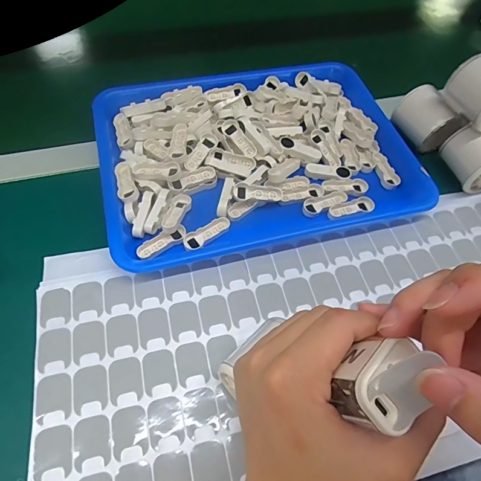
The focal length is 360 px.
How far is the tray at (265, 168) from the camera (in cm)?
40.2
